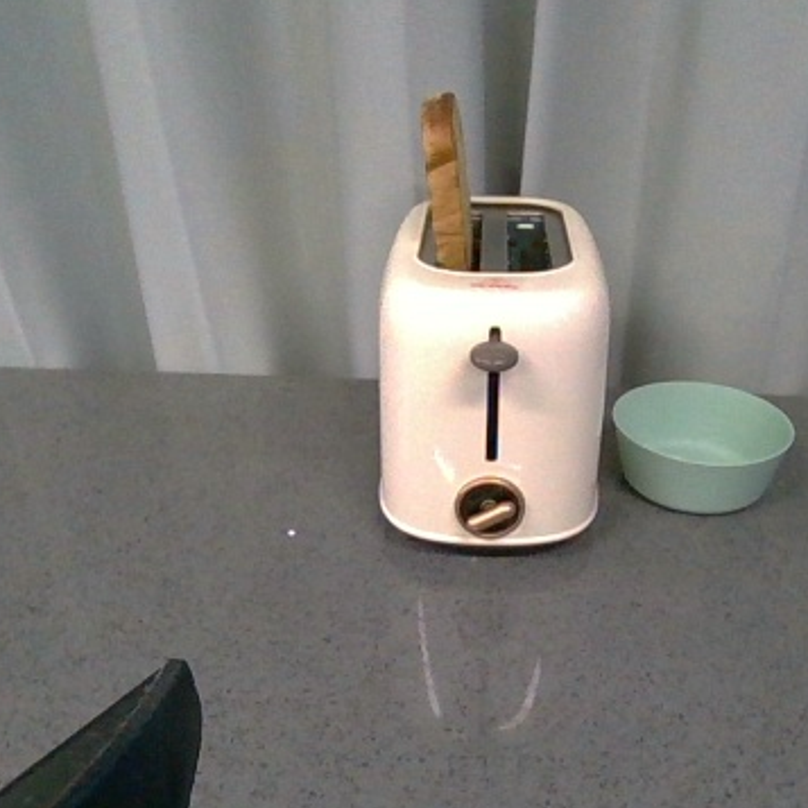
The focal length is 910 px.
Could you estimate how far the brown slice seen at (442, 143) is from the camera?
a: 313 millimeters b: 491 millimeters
b
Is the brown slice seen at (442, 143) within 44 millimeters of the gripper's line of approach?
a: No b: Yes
b
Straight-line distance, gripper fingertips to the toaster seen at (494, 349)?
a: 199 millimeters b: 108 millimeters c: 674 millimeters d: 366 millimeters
d
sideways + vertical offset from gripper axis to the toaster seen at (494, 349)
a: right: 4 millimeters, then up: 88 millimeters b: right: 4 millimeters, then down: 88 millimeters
b
